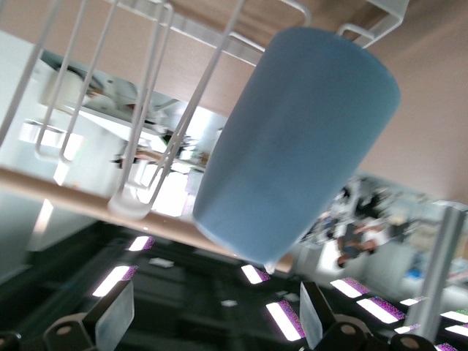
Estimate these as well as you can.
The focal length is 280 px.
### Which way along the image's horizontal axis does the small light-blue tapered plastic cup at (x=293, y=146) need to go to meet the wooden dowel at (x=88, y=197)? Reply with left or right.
Left

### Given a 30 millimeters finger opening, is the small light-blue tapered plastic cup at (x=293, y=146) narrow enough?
No

